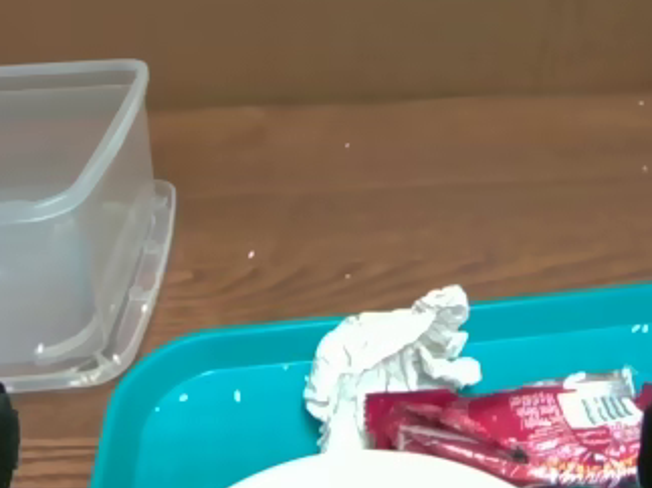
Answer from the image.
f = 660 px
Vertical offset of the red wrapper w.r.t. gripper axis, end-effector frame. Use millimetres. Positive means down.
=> +142
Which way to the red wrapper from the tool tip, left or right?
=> right
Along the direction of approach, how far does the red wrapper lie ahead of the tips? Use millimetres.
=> 129
